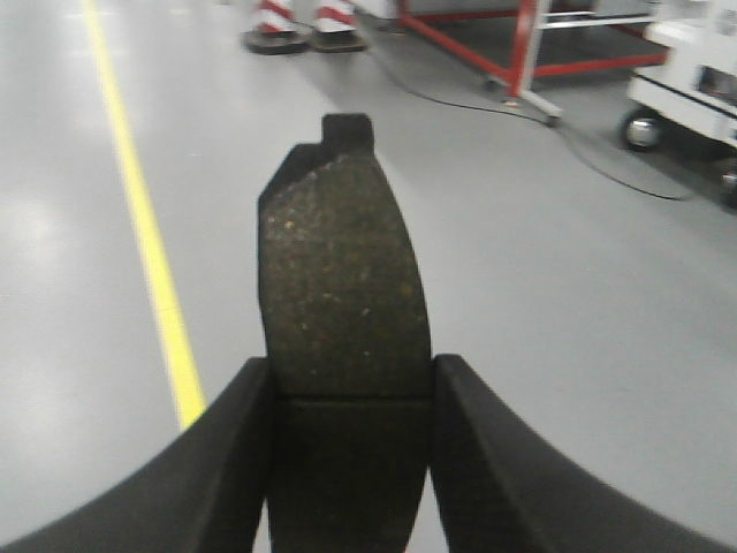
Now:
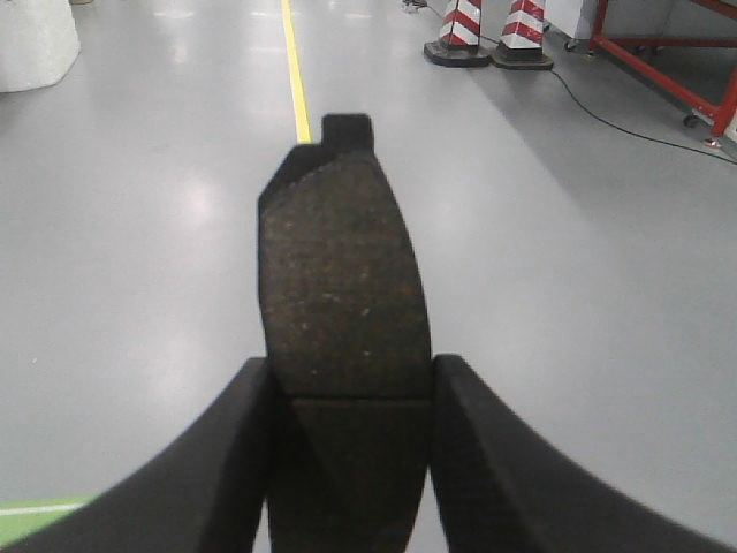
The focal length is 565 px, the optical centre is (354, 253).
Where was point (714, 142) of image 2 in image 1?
[511, 102]
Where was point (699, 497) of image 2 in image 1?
[518, 407]
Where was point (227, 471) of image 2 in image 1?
on the gripper
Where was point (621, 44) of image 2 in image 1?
[424, 20]
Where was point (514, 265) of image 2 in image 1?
hidden
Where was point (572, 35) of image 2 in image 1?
[381, 15]
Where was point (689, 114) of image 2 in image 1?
[487, 79]
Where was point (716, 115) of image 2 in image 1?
[508, 77]
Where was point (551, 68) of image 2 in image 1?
[365, 49]
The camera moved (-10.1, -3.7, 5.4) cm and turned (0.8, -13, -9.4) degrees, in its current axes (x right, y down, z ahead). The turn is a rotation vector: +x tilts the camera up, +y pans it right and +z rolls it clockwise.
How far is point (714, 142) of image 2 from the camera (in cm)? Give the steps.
Same point in image 1: (511, 102)
Lens distortion: small
Without the rotation = (511, 102) rotated by (-0.8, 13, 9.4) degrees = (685, 137)
Parallax in x = 685 - 714 = -29 px
Pixels from centre = 685 - 354 = 331 px
Depth = (focal length * move right - pixels from centre * move ahead) / parallax = (565 * (-10.1) - 331 * 5.4) / (-29) = (-5706.5 - 1787.4) / (-29) = -7493.9 / (-29) = 258.4 cm
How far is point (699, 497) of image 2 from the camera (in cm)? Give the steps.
Same point in image 1: (518, 407)
Lens distortion: small
Without the rotation = (518, 407) rotated by (-0.8, 13, 9.4) degrees = (638, 469)
Parallax in x = 638 - 699 = -61 px
Pixels from centre = 638 - 354 = 284 px
Depth = (focal length * move right - pixels from centre * move ahead) / parallax = (565 * (-10.1) - 284 * 5.4) / (-61) = (-5706.5 - 1533.6) / (-61) = -7240.1 / (-61) = 118.7 cm
